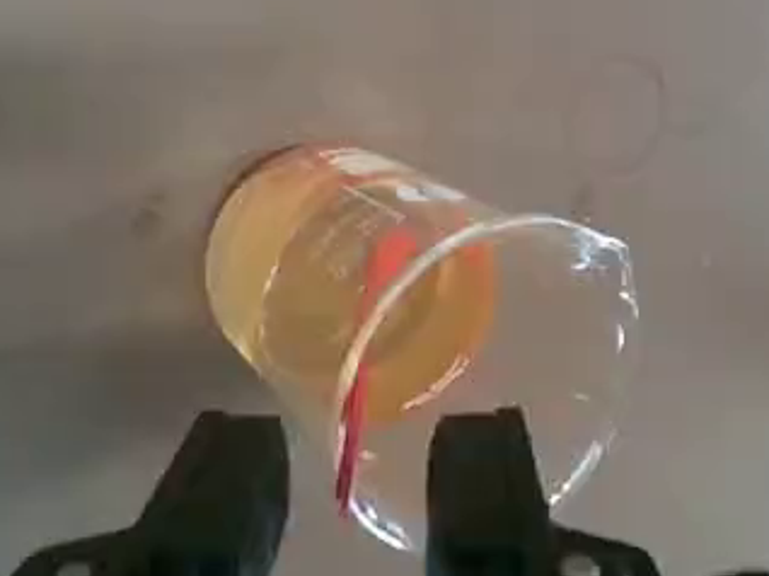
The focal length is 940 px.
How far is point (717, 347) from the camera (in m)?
0.379
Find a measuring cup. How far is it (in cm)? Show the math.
Pixel: (419, 313)
Edge pixels: (209, 290), (612, 429)
Apparent size = √((612 − 209)² + (429 − 290)²) = 426 px
Actual size ≈ 11.0 cm
Depth = focal length × actual size / apparent size = 940 × 11.0 / 426 = 24.3 cm
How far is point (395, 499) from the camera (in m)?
0.203
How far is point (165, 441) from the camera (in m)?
0.268
